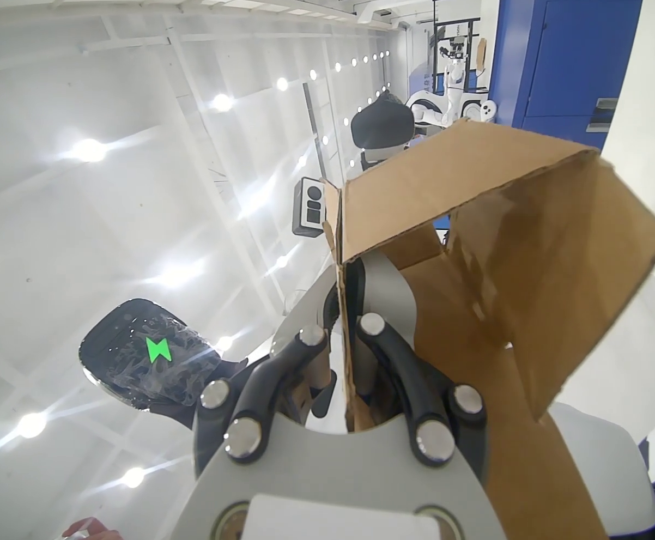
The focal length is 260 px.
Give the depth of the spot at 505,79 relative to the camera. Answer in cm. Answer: Its depth is about 82.6 cm.
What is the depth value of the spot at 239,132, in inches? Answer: It's about 155.3 in away.
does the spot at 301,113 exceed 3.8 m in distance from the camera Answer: Yes
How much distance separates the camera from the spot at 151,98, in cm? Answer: It's roughly 298.9 cm from the lens.
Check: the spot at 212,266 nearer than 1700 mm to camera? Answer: No
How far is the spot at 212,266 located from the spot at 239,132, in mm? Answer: It comes to 2112 mm.
